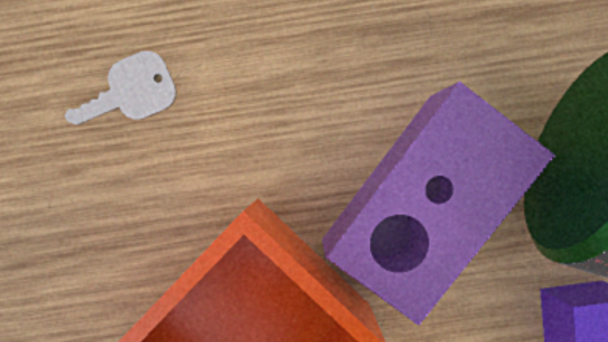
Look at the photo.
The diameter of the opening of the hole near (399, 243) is 1 inch.
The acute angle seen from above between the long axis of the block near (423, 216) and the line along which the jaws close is 56 deg.
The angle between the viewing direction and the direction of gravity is 2 deg.
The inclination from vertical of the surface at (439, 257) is 90 deg.
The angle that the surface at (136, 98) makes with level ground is 0 deg.
